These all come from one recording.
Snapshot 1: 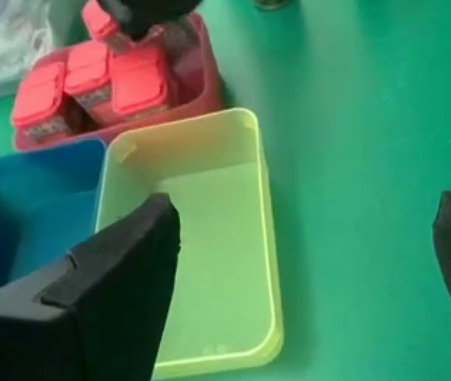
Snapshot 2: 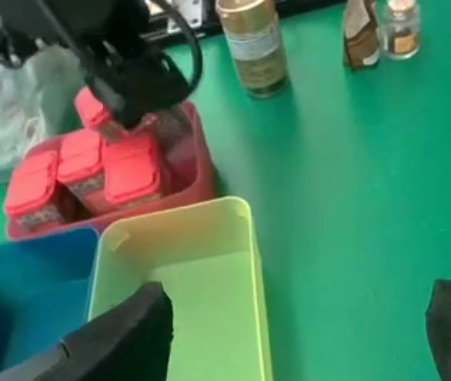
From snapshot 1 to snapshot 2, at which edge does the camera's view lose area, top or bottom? bottom
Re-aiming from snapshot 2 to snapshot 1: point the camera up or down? down
